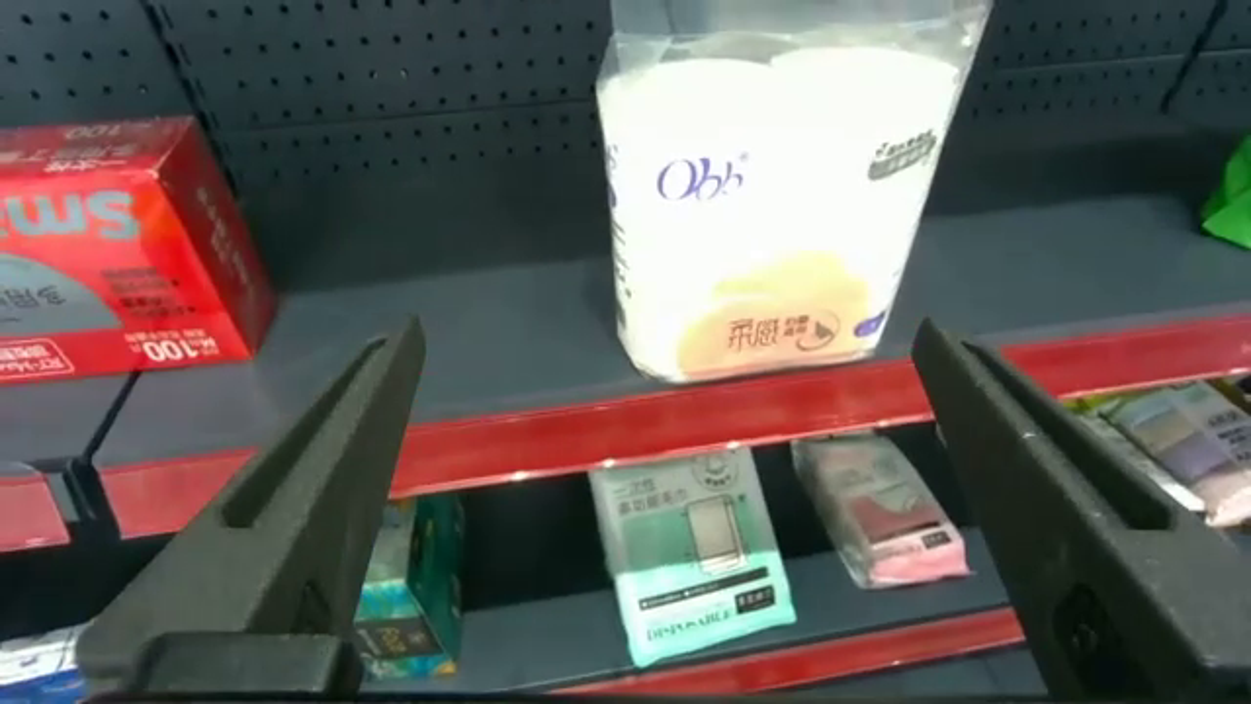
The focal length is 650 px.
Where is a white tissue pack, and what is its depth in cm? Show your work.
Location: (771, 186)
Edge pixels: (608, 191), (929, 191)
Size in pixels = 929 - 608 = 321 px
Actual size ≈ 15.5 cm
Depth = focal length × actual size / size in pixels = 650 × 15.5 / 321 = 31.4 cm
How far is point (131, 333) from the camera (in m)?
0.351
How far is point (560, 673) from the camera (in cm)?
60.1
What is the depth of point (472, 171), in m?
0.532
